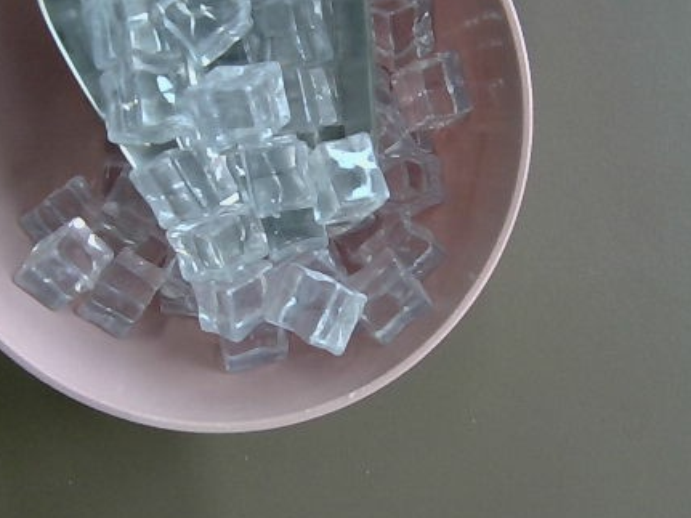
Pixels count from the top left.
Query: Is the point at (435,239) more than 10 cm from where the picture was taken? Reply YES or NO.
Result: YES
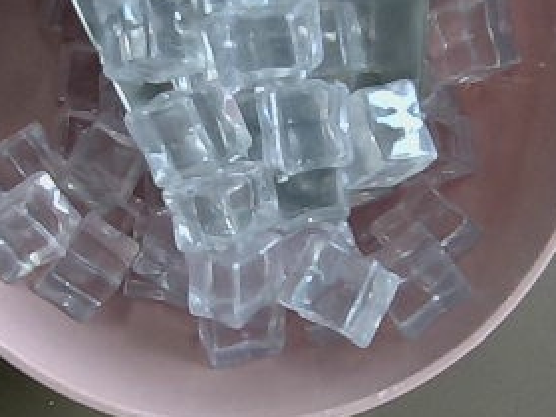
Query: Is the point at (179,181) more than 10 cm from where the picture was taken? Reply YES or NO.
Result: YES
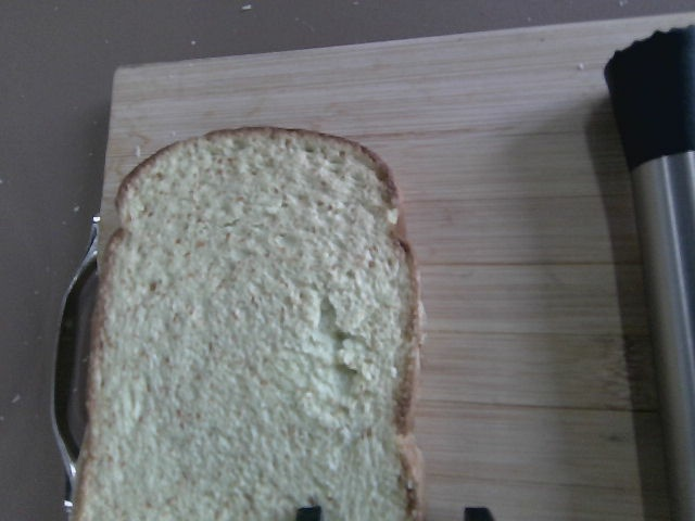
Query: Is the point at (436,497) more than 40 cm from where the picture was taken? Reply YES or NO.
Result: NO
